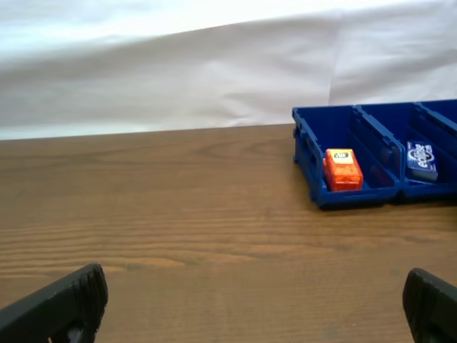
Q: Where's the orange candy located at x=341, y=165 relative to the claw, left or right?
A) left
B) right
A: B
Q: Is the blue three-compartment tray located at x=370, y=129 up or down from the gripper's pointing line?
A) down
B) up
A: A
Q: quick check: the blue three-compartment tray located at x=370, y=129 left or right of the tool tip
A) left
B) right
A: B
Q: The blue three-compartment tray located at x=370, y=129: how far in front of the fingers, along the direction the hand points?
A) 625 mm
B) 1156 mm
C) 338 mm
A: C
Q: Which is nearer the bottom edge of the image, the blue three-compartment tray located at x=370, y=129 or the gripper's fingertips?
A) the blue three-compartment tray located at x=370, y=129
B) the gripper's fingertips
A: B
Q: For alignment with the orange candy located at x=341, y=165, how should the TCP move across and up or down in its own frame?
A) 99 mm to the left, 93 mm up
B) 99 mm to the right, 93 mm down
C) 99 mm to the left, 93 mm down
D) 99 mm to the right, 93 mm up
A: B
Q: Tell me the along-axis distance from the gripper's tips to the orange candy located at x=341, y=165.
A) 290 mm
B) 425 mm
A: A
